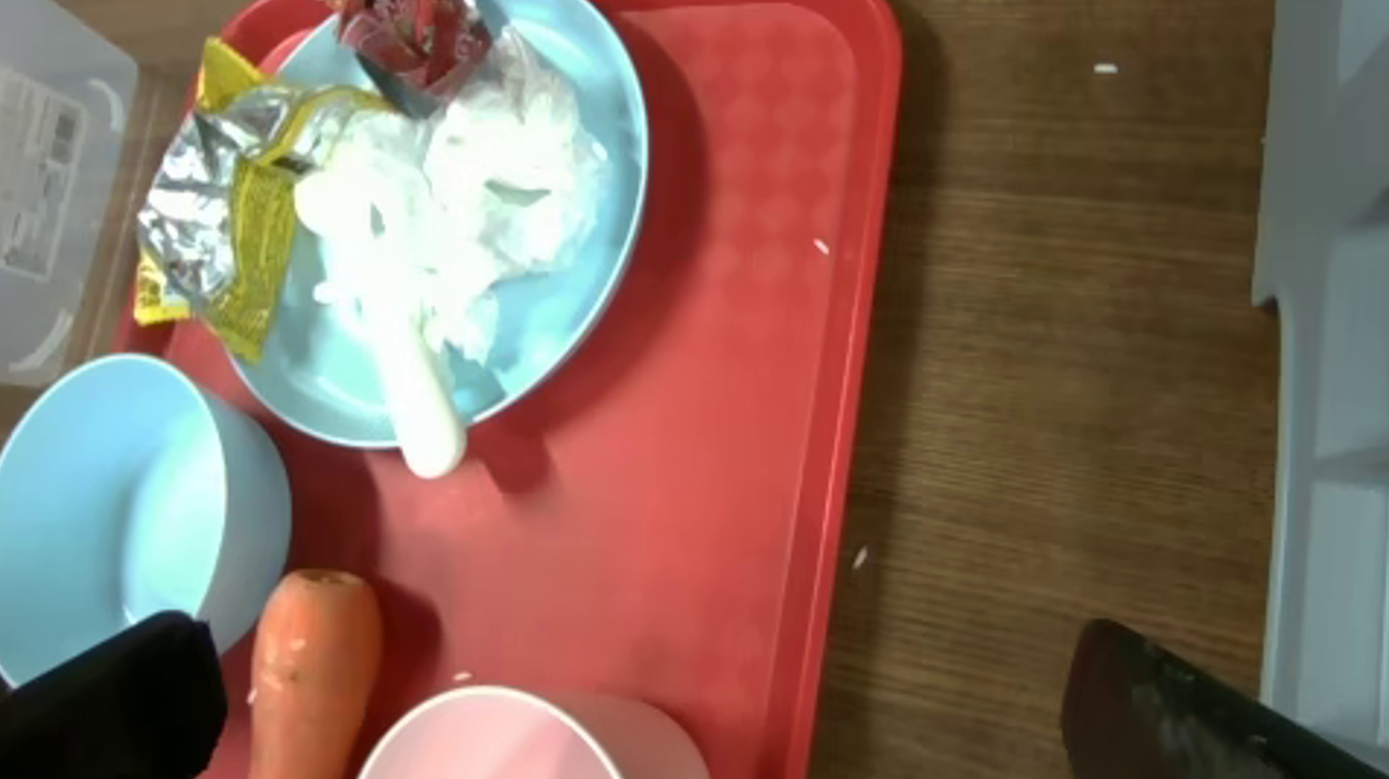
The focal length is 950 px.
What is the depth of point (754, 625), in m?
0.28
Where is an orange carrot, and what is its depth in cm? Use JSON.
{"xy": [322, 622], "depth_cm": 28.9}
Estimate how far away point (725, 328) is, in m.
0.30
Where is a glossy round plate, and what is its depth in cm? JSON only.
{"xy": [313, 374], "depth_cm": 35.4}
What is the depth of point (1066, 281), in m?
0.27
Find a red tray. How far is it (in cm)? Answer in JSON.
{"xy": [614, 561], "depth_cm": 29.6}
